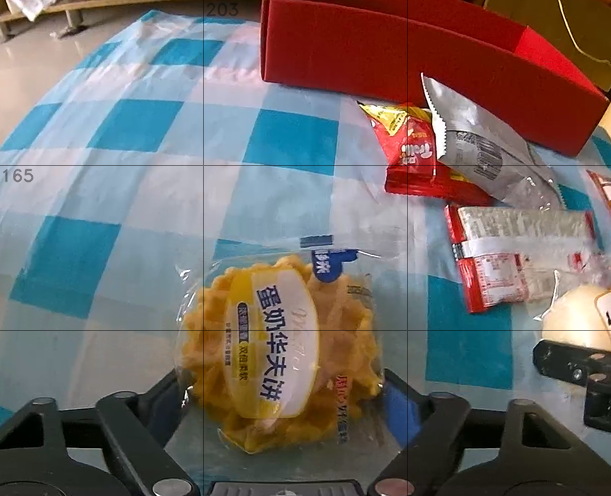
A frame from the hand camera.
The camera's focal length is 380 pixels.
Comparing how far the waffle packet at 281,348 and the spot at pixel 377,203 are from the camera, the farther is the spot at pixel 377,203.
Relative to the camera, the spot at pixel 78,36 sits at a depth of 84.3 cm.
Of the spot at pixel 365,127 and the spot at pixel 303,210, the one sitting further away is the spot at pixel 365,127.
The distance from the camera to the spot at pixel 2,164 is 20.7 cm.
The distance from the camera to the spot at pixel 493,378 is 16.5 cm.
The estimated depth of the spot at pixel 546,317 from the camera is 17.1 cm.
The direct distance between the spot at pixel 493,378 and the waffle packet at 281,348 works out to 11.4 cm.
